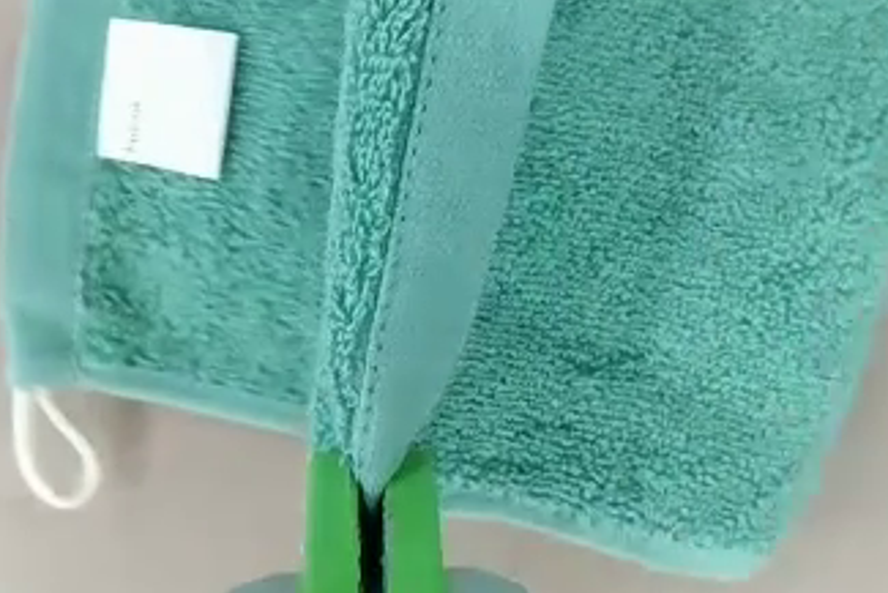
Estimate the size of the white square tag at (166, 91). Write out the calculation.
Real size ≈ 3.0 cm
Edges: (157, 168), (174, 27)
Size in pixels = √((174 - 157)² + (168 - 27)²) = 142 px
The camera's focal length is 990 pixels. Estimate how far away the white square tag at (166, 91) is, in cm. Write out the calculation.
Depth = focal length × real size / size in pixels = 990 × 3.0 / 142 = 20.9 cm
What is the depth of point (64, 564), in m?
0.25
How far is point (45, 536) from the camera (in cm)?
24.5
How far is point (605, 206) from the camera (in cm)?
19.2
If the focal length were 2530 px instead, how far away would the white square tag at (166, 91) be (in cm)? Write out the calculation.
Depth = focal length × real size / size in pixels = 2530 × 3.0 / 142 = 53.5 cm
